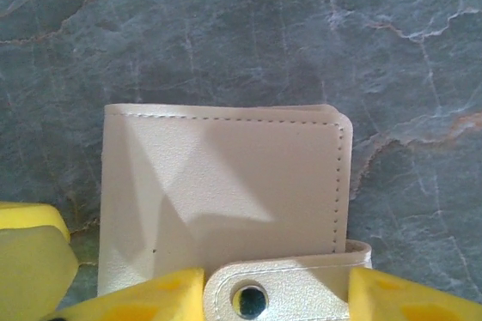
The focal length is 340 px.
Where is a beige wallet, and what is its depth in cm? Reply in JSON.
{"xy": [234, 192], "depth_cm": 9.0}
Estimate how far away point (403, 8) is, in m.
0.101
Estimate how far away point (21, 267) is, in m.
0.069
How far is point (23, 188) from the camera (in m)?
0.132
